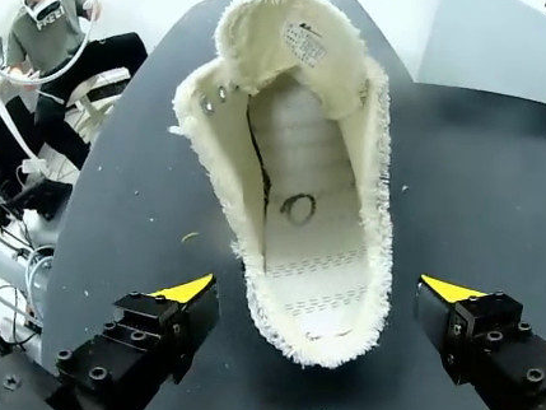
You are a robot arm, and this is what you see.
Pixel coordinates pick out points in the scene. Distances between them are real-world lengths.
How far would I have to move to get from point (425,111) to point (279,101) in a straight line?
6in
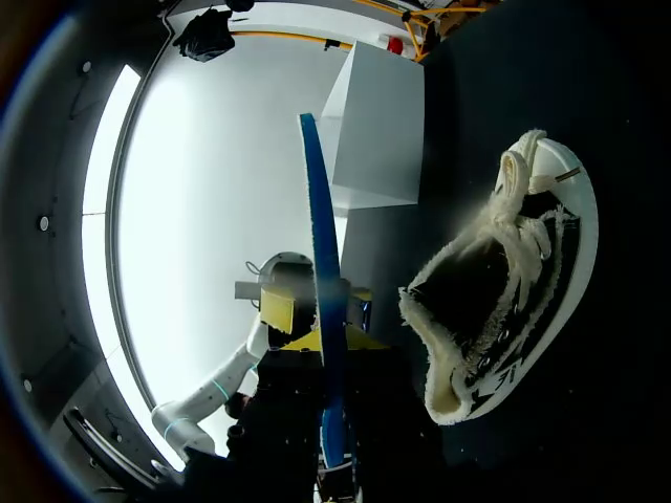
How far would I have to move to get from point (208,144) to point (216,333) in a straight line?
58in
